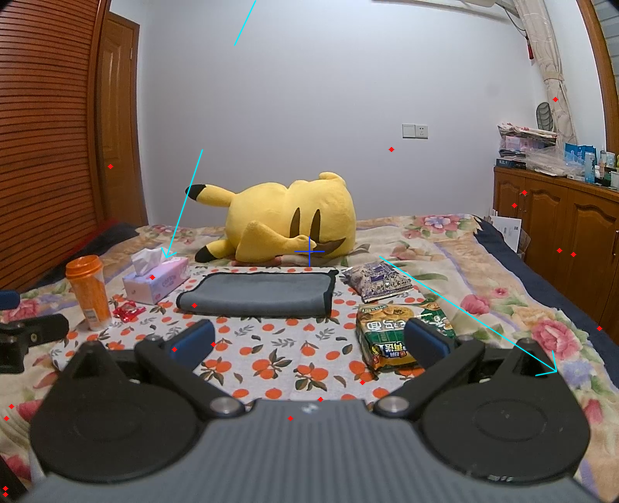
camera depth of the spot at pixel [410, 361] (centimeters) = 35
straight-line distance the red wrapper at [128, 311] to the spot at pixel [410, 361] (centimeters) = 53
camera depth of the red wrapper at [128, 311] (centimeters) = 49
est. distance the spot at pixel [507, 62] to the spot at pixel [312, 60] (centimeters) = 141
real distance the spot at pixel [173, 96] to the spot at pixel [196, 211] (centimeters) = 90
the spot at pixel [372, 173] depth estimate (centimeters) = 175
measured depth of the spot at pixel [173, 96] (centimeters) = 169
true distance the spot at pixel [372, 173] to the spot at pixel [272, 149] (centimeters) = 66
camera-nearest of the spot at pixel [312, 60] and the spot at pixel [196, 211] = spot at pixel [312, 60]
